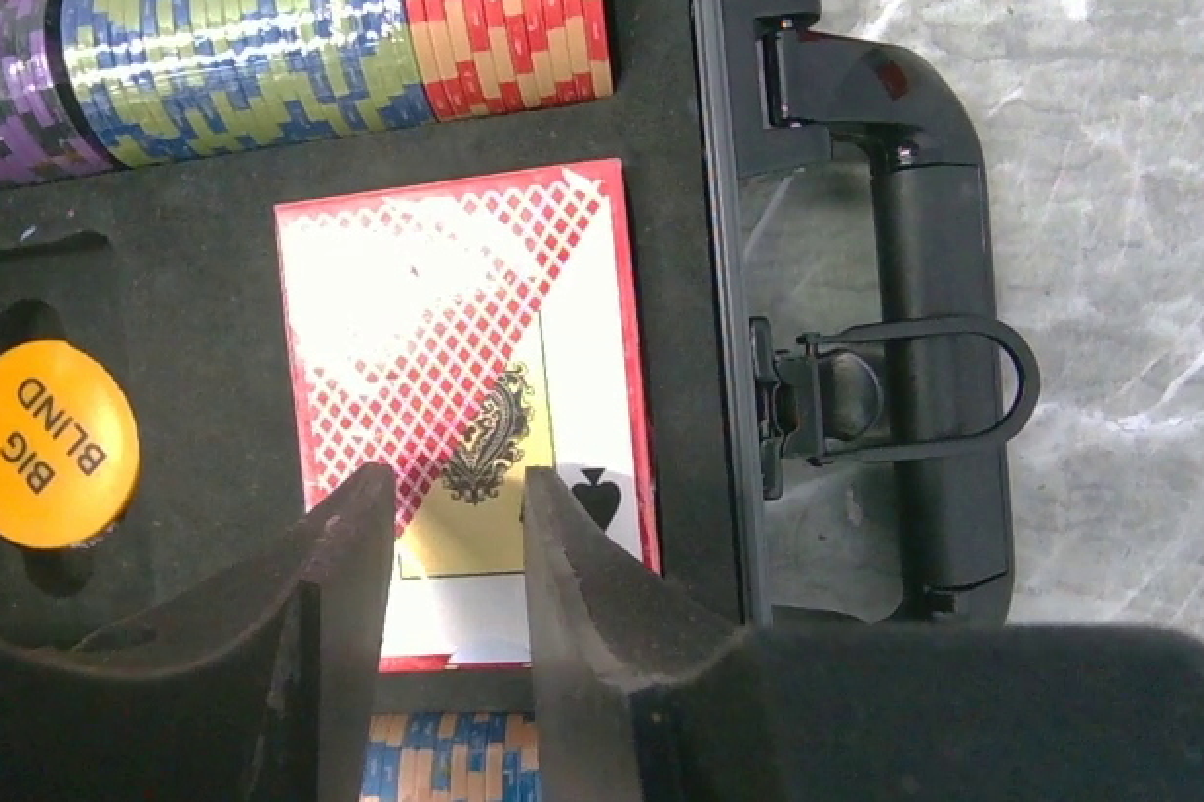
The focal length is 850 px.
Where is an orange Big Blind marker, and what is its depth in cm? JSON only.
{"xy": [43, 420], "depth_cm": 19.7}
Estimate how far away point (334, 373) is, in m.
0.159
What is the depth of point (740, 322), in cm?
15.2
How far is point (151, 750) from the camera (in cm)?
4.9
